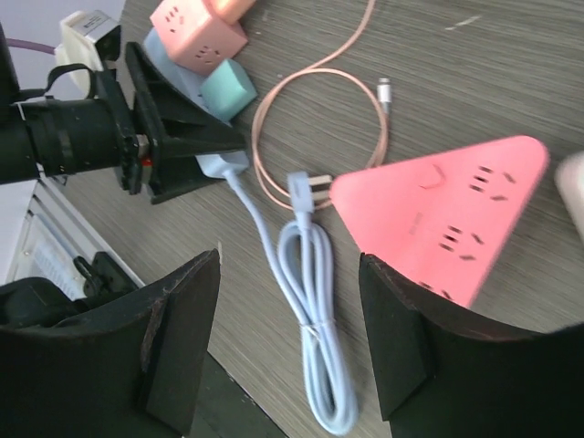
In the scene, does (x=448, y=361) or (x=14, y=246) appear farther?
(x=14, y=246)

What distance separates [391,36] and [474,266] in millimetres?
192

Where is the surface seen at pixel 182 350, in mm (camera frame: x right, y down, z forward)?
(-33, 39, 104)

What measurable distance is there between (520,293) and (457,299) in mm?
50

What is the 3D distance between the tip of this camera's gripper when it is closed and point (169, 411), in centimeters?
7.1

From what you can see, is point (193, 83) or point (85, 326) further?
point (193, 83)

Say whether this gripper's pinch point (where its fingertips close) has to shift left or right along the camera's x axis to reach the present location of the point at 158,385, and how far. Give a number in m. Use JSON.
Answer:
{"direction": "left", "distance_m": 0.030}

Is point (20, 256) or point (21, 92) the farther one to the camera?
point (20, 256)

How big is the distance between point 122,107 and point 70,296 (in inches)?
14.64

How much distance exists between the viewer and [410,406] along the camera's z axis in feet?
0.272

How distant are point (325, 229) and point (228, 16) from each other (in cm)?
21.4

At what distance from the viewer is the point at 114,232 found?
1.550 ft

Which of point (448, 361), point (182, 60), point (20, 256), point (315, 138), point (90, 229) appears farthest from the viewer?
point (20, 256)

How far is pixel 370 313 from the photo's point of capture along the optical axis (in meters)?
0.126

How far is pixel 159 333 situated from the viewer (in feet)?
0.284

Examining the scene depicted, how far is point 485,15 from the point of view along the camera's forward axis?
252 mm

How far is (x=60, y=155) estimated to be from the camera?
25.8 cm

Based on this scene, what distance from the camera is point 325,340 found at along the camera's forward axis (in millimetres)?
282

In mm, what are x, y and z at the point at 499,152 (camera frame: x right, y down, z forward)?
(126, -40, 217)

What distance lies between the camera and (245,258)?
1.175 ft

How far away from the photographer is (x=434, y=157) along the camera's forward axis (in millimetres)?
230

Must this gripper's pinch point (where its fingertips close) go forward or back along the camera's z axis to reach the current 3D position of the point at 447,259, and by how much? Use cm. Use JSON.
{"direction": "forward", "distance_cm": 7.9}

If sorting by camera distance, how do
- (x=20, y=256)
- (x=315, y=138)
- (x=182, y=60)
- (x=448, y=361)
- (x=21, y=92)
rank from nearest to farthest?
(x=448, y=361)
(x=21, y=92)
(x=315, y=138)
(x=182, y=60)
(x=20, y=256)

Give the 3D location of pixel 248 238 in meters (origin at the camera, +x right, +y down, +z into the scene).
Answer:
(-0.045, 0.020, 0.357)

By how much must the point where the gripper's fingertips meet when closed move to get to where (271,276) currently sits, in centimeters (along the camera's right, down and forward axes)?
(-1.8, 3.8, 19.2)

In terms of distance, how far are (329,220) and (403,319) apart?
0.225 meters
